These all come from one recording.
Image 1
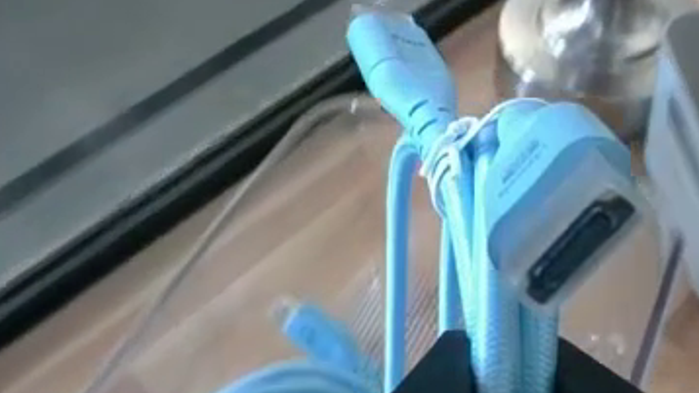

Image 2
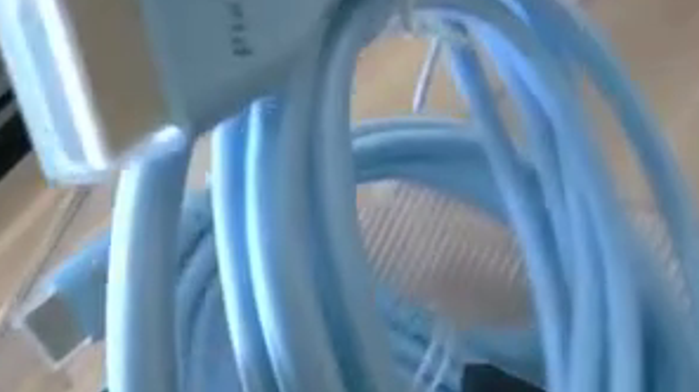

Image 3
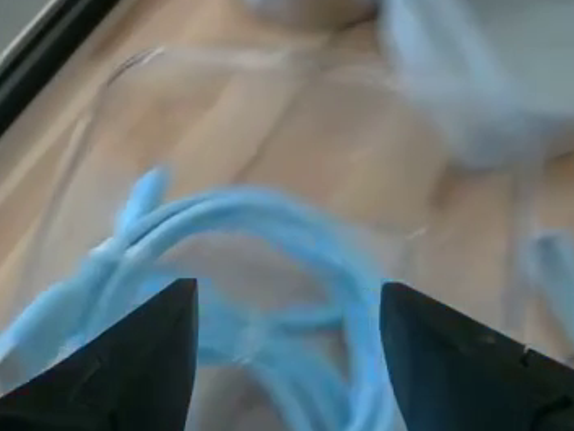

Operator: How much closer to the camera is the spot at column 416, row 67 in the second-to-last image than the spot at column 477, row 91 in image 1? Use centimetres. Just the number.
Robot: 11.3
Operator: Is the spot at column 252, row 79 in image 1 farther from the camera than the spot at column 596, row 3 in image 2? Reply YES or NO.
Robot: YES
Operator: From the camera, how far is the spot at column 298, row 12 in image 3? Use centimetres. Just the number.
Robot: 31.2
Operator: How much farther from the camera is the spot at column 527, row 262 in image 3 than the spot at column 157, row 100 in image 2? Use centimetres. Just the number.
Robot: 19.7
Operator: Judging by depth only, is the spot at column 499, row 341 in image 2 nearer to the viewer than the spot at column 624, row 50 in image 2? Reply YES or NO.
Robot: YES
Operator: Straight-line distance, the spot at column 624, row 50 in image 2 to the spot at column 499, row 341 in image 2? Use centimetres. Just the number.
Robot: 11.0
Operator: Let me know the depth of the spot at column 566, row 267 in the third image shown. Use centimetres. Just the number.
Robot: 26.1
